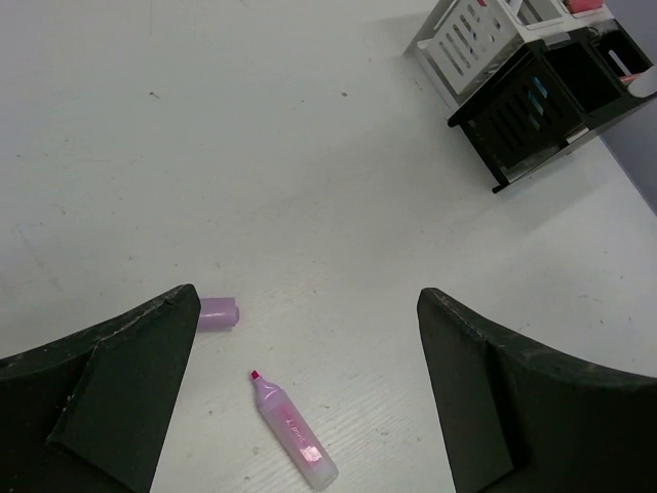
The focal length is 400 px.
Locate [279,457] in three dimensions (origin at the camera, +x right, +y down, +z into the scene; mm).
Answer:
(-32, 161, 311)

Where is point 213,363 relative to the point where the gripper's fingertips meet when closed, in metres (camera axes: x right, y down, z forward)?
(-0.080, 0.072, 0.168)

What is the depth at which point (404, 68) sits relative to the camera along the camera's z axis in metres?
0.514

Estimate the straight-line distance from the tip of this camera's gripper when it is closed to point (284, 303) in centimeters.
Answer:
20.9

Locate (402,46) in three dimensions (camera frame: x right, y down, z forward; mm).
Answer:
(108, -268, 528)

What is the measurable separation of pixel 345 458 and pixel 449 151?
359 mm

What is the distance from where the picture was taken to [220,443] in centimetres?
30.1

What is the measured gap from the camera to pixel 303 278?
0.368 m

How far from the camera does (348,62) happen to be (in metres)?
0.483

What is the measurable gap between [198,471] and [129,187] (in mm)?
233

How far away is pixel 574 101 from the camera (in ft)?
1.252

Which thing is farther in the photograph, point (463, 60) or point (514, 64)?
point (463, 60)

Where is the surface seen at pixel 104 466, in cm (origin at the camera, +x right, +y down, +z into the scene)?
(-4.8, 4.8, 8.8)

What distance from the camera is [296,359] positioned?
34.1cm

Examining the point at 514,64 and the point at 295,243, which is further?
the point at 514,64

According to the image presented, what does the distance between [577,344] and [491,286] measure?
0.126m

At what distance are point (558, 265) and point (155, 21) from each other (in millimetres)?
531

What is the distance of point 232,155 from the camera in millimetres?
387

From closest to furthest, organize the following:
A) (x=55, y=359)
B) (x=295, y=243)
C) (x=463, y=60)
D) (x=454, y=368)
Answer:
(x=55, y=359) < (x=454, y=368) < (x=295, y=243) < (x=463, y=60)

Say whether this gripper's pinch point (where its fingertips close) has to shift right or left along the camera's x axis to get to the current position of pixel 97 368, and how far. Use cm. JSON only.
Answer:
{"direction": "left", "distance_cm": 4.2}

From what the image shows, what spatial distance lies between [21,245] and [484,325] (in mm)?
333

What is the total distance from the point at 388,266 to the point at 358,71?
247mm

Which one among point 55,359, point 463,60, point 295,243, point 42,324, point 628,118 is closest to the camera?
point 55,359

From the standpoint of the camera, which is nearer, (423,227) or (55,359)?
(55,359)

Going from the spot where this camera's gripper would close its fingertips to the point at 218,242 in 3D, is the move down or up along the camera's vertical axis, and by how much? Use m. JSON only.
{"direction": "up", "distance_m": 0.023}

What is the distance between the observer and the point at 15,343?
0.279m

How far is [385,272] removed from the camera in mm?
400
